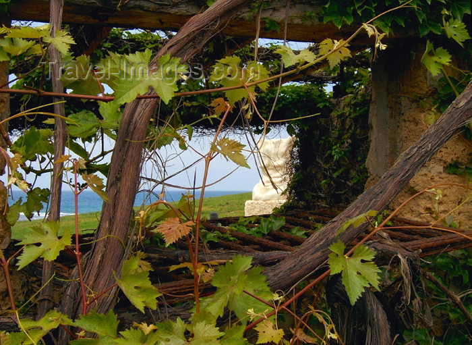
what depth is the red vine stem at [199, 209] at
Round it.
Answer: 145 cm
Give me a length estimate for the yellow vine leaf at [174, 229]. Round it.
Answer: 8 cm
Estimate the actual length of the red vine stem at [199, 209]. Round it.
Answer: 46 cm
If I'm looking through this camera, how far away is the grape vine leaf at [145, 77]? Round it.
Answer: 141 cm
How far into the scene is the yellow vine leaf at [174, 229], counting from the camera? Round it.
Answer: 141 cm
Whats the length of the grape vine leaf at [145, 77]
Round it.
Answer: 16 cm
